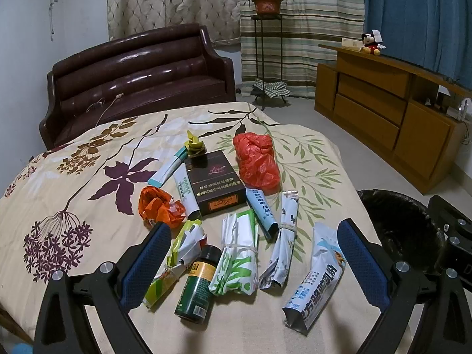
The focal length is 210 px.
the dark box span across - 5.4 centimeters
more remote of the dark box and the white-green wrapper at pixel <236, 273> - the dark box
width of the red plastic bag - 4.5 centimeters
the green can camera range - 12.1 centimeters
